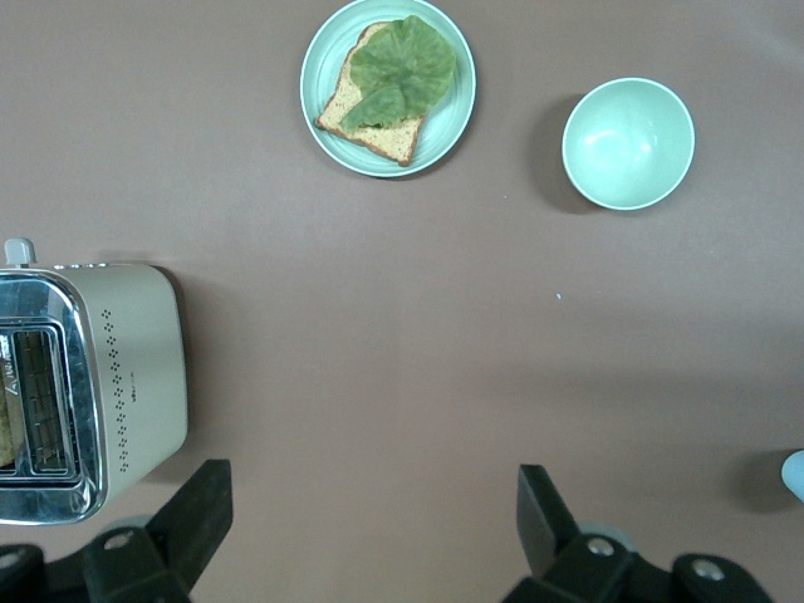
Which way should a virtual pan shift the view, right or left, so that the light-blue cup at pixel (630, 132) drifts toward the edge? left
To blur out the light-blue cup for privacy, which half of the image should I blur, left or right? right
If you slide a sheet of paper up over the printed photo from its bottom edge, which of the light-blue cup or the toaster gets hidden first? the toaster
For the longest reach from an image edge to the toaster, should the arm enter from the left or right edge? right
